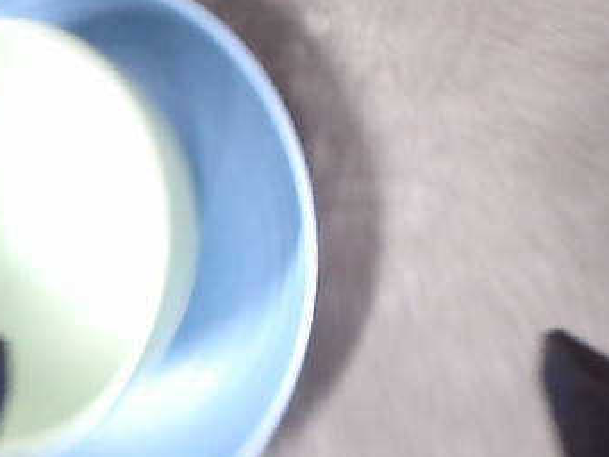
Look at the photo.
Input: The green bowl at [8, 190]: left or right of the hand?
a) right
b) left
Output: b) left
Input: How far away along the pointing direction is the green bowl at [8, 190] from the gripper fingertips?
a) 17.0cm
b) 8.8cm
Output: a) 17.0cm
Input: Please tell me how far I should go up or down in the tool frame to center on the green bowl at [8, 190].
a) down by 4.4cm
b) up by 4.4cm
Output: a) down by 4.4cm
